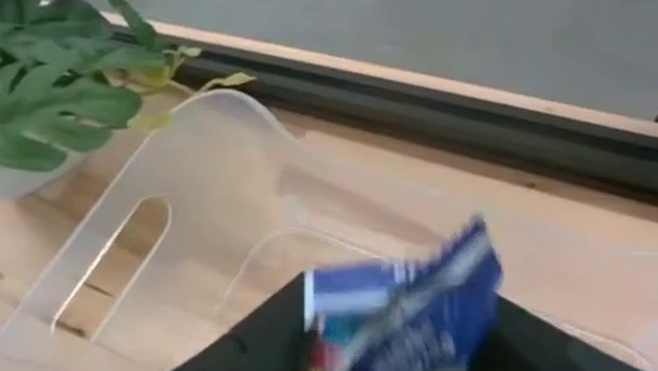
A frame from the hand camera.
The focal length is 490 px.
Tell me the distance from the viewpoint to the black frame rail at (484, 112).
0.23 metres
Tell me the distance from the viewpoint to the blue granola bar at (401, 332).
0.07 metres
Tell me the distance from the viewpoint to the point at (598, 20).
1.27 metres
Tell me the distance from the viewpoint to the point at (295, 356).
0.07 metres
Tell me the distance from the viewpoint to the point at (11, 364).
0.22 metres
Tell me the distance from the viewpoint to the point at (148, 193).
0.26 metres
